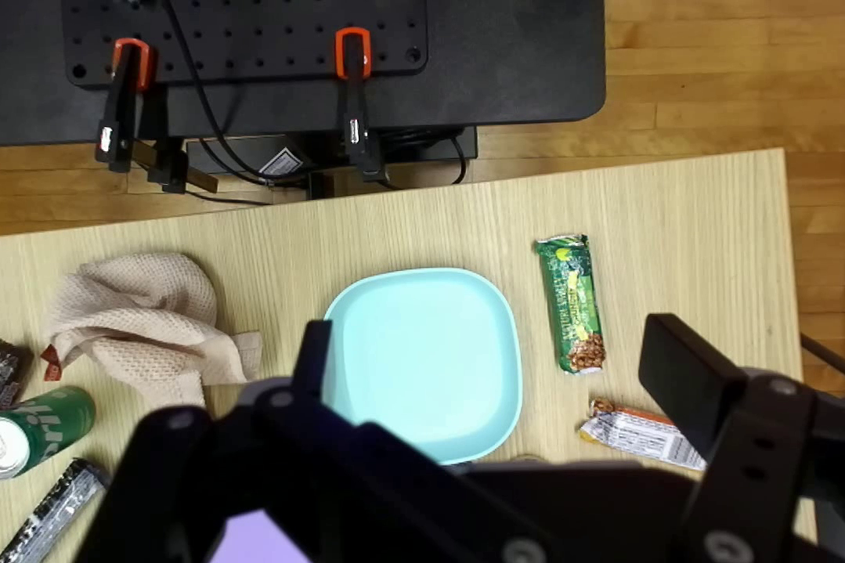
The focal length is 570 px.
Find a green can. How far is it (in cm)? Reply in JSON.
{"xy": [16, 437], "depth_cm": 46.8}
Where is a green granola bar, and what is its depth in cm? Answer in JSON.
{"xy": [565, 257], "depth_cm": 53.1}
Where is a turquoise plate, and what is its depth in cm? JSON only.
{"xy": [423, 377], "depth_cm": 56.2}
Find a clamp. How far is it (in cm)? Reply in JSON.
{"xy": [353, 41], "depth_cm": 48.1}
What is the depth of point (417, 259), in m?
0.558
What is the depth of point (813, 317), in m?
1.345
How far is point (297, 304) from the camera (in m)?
0.563
